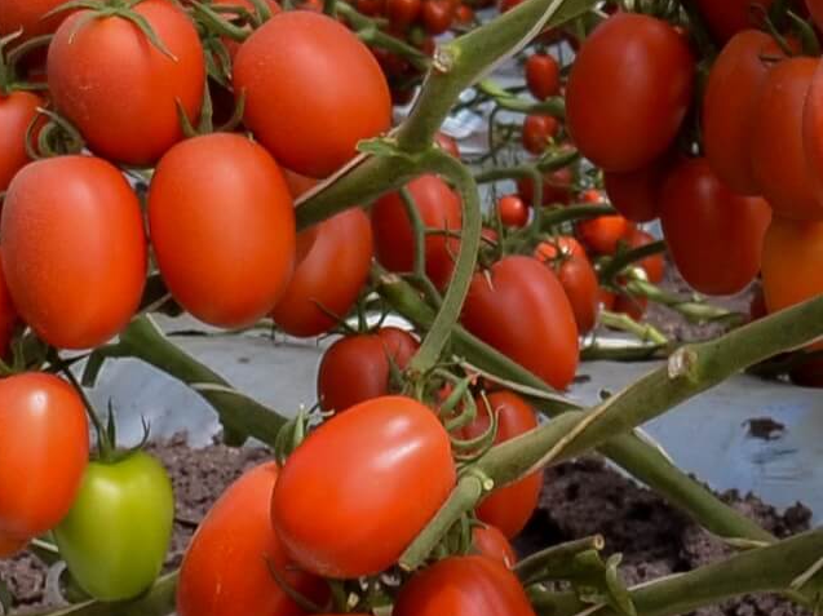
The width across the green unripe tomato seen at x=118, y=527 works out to 3.8 cm.
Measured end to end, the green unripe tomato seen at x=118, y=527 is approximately 5.5 cm.
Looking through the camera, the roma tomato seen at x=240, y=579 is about 94.4 cm away.
